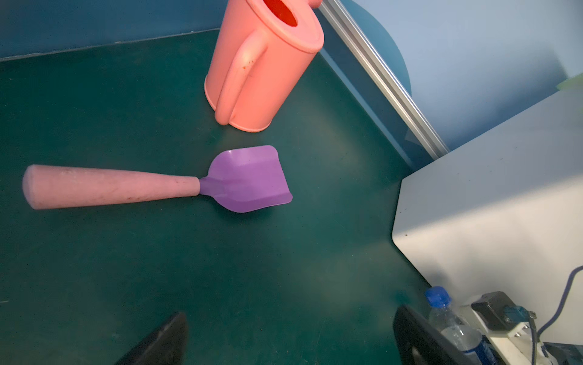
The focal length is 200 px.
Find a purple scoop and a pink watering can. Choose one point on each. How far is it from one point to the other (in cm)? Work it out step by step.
Purple scoop: pixel (246, 183), depth ≈ 22.1 cm
Pink watering can: pixel (270, 42), depth ≈ 17.5 cm
Gap across the image ≈ 11.4 cm
Depth gap = 22.1 − 17.5 = 4.6 cm
Straight-line distance = √(gap across the image² + depth gap²) = √(11.4² + 4.6²) = 12.3 cm
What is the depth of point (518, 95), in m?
0.38
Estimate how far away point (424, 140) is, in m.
0.44
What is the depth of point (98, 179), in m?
0.14
